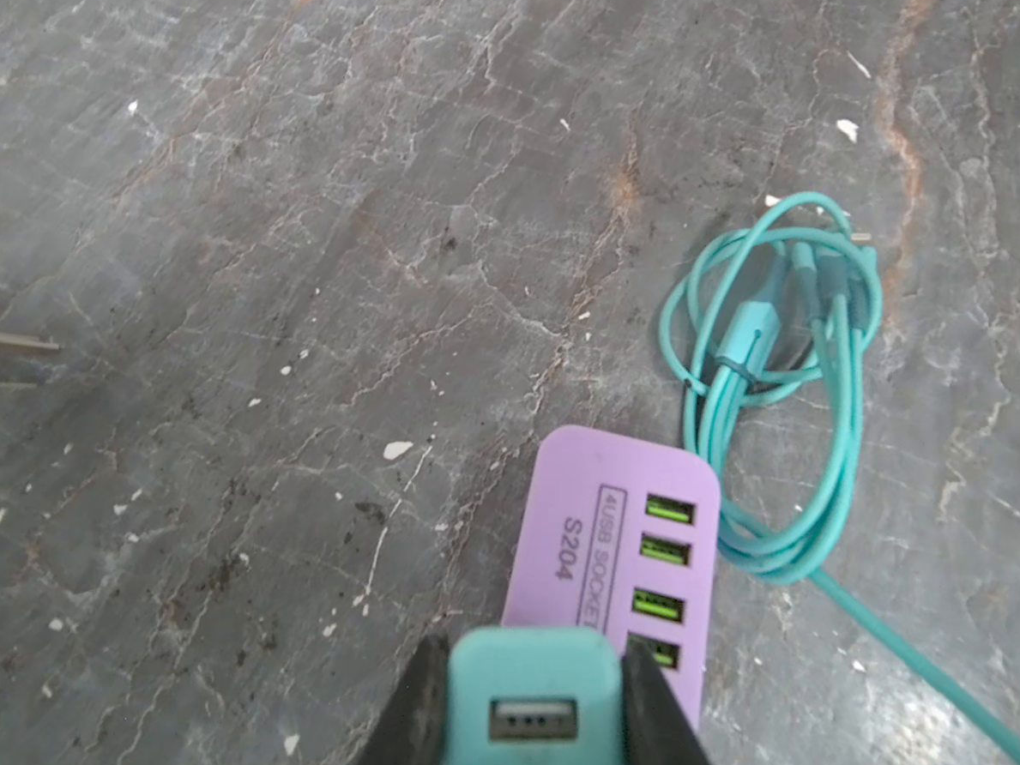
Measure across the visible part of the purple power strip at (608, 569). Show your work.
Actual span: about 4.9 cm
Edge pixels: (516, 550), (711, 591)
Span in pixels = sqrt((711 - 516)^2 + (591 - 550)^2) = 199 px
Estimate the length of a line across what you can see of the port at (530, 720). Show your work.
Actual span: about 1.2 cm
Edge pixels: (490, 720), (577, 720)
Span in pixels = 577 - 490 = 87 px
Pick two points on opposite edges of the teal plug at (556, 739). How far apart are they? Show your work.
Actual span: about 2.4 cm
Edge pixels: (446, 739), (623, 739)
Span in pixels = 623 - 446 = 177 px
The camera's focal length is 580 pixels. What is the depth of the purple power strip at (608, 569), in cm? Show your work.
Depth = focal length * actual span / span in pixels = 580 * 4.9 / 199 = 14.3 cm
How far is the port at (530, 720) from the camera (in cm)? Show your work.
Depth = focal length * actual span / span in pixels = 580 * 1.2 / 87 = 8.0 cm
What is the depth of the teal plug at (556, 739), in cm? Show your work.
Depth = focal length * actual span / span in pixels = 580 * 2.4 / 177 = 7.9 cm
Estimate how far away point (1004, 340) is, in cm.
19.9
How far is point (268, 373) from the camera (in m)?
0.19
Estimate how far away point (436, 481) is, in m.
0.18
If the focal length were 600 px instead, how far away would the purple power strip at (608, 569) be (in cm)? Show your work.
Depth = focal length * actual span / span in pixels = 600 * 4.9 / 199 = 14.8 cm
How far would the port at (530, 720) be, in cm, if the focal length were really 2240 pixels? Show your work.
Depth = focal length * actual span / span in pixels = 2240 * 1.2 / 87 = 30.9 cm
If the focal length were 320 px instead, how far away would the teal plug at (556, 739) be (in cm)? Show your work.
Depth = focal length * actual span / span in pixels = 320 * 2.4 / 177 = 4.3 cm
